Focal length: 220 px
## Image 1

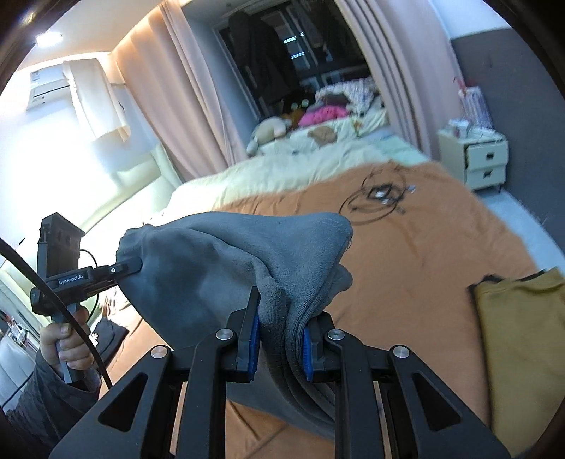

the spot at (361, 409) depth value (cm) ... 4.4
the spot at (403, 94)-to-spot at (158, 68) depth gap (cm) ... 23.1
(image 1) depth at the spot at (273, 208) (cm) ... 93.1
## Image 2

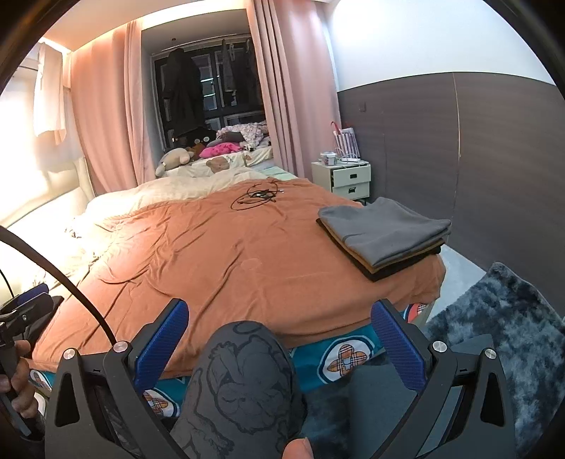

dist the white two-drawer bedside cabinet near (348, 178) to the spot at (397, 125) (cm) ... 69.8
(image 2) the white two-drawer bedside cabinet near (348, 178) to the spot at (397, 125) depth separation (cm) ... 42.6
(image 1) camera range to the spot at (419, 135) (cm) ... 123.6
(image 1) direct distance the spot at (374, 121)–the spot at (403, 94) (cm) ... 31.0
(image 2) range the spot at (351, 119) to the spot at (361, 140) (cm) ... 27.7
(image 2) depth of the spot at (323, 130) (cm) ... 207.1
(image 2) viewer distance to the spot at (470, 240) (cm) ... 115.6
